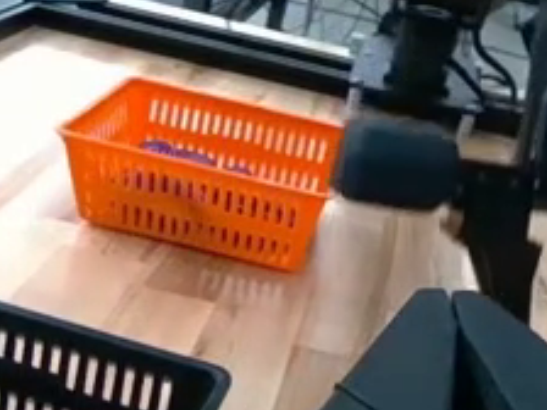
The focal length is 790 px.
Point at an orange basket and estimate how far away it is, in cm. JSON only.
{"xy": [228, 201], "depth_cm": 42.7}
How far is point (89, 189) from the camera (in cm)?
43.4
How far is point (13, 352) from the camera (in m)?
0.283
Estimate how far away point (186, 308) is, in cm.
39.8
